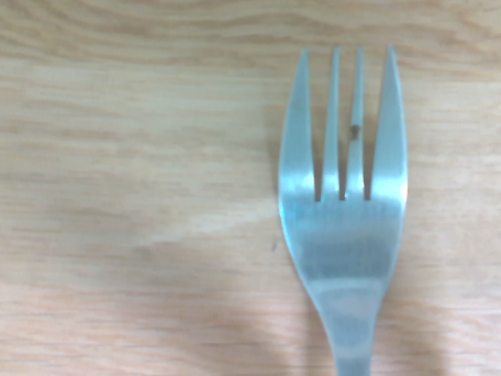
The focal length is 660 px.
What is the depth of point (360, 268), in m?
0.160
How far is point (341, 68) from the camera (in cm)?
16.2
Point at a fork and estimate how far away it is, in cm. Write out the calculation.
Location: (343, 238)
Opposite edges: (280, 211), (403, 211)
Apparent span = 403 - 280 = 123 px
Actual span ≈ 3.0 cm
Depth = focal length · actual span / apparent span = 660 · 3.0 / 123 = 16.1 cm
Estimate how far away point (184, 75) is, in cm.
16.3
